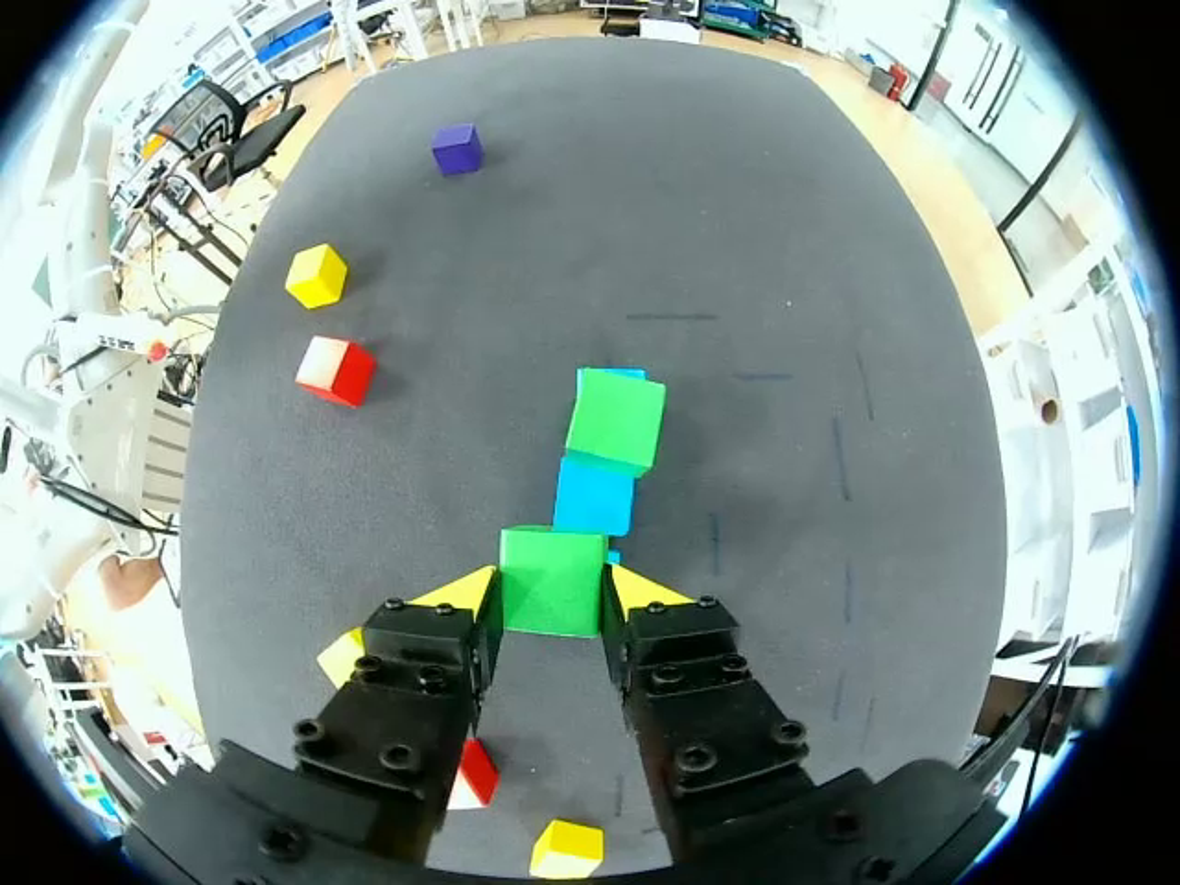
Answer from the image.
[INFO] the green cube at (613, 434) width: 2.9 cm
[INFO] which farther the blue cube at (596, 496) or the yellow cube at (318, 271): The yellow cube
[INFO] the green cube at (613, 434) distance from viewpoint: 13.0 cm
